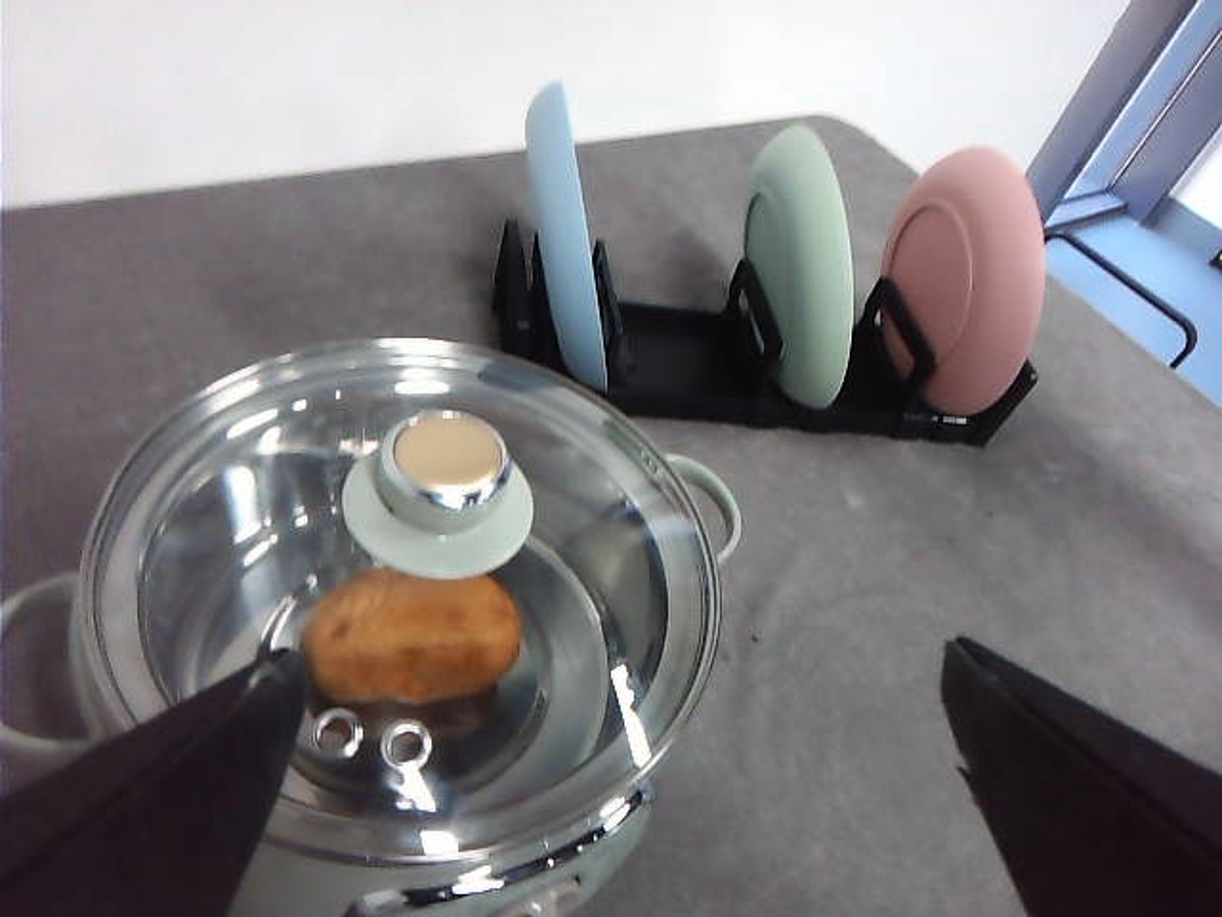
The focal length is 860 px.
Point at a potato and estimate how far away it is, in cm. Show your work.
Position in the image: (392, 635)
Edge pixels: (304, 635), (520, 635)
Apparent span = 520 − 304 = 216 px
Real span ≈ 9.1 cm
Distance from the camera = focal length × real span ÷ apparent span = 860 × 9.1 ÷ 216 = 36.2 cm
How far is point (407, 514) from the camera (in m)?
0.31
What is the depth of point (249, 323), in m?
0.60
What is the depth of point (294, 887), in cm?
28.0
